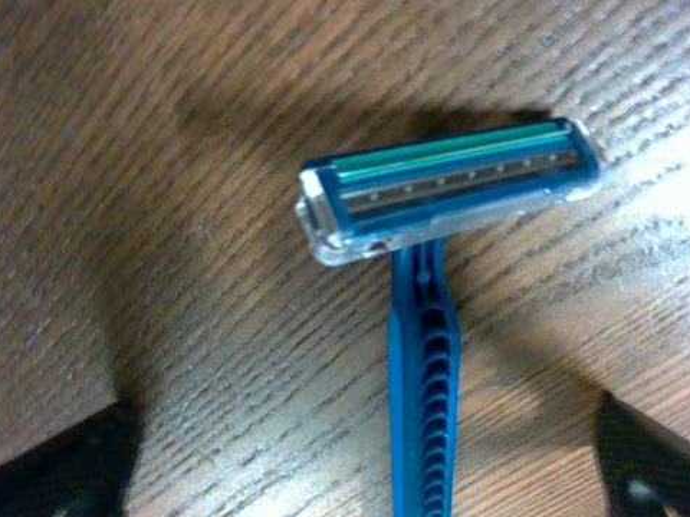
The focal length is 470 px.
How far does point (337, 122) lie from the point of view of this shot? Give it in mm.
From where the picture was taken, point (337, 122) is about 70 millimetres away.

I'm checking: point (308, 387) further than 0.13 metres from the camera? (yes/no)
No.

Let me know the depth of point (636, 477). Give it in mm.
The z-distance from the camera to point (636, 477) is 74 millimetres.

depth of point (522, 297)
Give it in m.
Point (522, 297) appears at a camera distance of 0.083 metres.

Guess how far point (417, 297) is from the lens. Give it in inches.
The estimated depth of point (417, 297) from the camera is 3.0 inches.

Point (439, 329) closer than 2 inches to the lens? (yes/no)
No.

